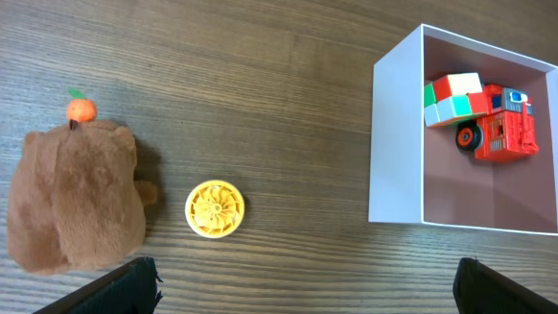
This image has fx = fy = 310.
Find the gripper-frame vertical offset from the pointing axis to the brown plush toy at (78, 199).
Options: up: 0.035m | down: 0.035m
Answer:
down: 0.035m
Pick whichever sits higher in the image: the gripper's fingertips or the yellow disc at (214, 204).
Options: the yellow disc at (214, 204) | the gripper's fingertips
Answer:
the yellow disc at (214, 204)
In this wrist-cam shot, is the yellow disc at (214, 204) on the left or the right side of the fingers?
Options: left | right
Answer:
left
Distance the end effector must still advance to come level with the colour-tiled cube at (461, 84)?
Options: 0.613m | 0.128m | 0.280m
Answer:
0.280m
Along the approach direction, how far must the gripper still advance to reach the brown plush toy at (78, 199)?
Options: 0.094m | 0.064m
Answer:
0.094m
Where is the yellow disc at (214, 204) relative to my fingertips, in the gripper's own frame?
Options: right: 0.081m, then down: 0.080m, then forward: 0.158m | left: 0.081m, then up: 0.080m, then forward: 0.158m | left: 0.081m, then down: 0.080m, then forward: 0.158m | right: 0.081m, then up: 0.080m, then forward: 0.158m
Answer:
left: 0.081m, then down: 0.080m, then forward: 0.158m
